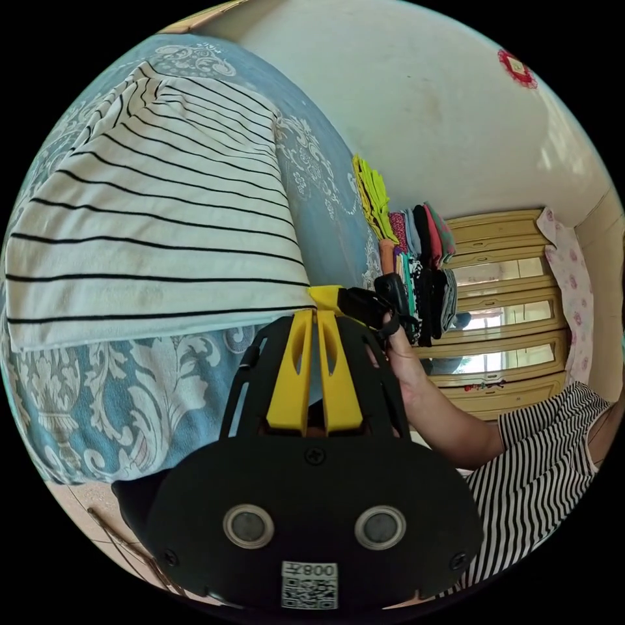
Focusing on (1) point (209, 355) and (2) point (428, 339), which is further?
(2) point (428, 339)

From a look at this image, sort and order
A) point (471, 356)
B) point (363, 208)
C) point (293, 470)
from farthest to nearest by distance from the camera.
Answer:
point (471, 356) > point (363, 208) > point (293, 470)

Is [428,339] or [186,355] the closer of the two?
[186,355]

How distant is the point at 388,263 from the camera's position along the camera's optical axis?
3.761 ft

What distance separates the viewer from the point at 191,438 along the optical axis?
6.96 inches

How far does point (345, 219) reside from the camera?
2.439 feet

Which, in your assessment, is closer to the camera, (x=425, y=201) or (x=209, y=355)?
(x=209, y=355)

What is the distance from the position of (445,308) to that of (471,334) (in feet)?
3.531

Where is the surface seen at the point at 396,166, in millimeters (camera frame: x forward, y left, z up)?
(1266, -786, 1419)

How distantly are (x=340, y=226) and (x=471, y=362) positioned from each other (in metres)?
2.639

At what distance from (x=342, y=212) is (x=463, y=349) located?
2.503 metres

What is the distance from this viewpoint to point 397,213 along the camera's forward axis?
170.8 cm

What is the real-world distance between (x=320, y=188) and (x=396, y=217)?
5.044 feet

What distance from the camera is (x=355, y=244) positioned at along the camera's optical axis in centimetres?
79.7

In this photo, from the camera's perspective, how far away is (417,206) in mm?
1620

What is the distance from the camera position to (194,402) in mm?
194

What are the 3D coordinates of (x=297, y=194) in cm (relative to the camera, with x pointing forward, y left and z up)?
(45.4, 4.7, 35.0)

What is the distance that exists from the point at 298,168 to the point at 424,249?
1697mm

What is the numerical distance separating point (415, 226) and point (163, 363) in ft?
7.281

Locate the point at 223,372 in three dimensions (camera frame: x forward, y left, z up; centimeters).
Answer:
(24.0, 13.1, -8.1)

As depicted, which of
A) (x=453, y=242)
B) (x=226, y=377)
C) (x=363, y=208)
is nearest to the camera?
(x=226, y=377)

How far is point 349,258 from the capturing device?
0.701 metres

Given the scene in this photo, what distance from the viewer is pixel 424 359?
234.4 centimetres
